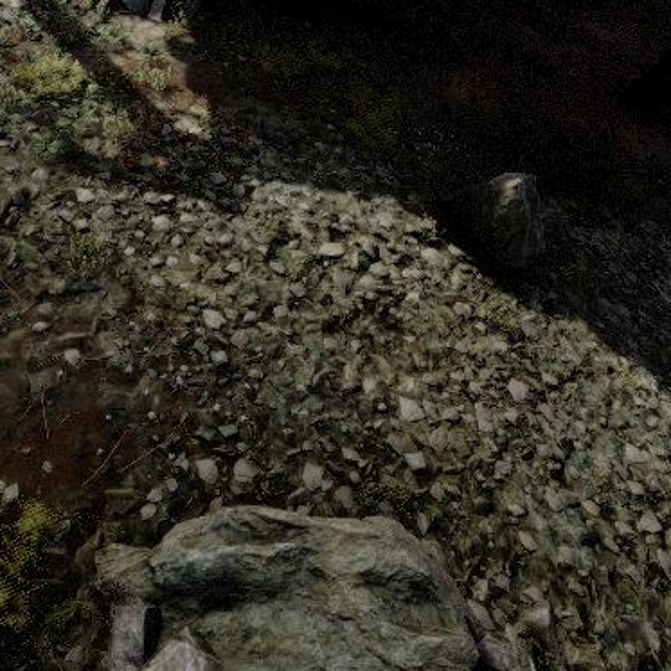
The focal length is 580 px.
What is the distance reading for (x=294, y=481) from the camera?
14.1 ft

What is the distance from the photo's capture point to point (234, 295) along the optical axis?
502 centimetres

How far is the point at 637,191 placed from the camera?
8.23 m

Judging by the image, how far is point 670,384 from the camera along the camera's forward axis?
6.55 metres

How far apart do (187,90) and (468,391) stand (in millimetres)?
4544

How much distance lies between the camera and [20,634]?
3.16 meters

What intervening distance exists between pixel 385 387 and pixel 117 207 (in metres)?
2.96

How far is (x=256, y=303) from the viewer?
5065 mm

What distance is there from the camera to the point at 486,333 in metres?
5.91

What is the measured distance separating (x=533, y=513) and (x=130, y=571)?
10.6 feet

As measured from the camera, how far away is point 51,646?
124 inches

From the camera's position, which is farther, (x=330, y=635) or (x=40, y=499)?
(x=40, y=499)

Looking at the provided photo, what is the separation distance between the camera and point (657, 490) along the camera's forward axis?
18.4 ft

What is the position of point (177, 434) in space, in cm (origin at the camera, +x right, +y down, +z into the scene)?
(-119, 73, 416)

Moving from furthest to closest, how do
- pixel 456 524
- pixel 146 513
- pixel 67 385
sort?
pixel 456 524 > pixel 67 385 > pixel 146 513

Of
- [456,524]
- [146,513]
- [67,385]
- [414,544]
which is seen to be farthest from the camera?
[456,524]

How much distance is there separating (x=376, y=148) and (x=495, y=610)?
4.98 metres

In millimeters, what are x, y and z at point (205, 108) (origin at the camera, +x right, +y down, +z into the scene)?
(-1489, -2568, 6324)

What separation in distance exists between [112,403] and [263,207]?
265cm

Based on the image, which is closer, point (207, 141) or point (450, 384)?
point (450, 384)

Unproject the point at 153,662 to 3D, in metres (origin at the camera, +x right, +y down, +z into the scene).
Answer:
(-1.01, 1.79, 3.08)

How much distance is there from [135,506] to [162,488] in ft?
0.71

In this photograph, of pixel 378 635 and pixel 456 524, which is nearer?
pixel 378 635
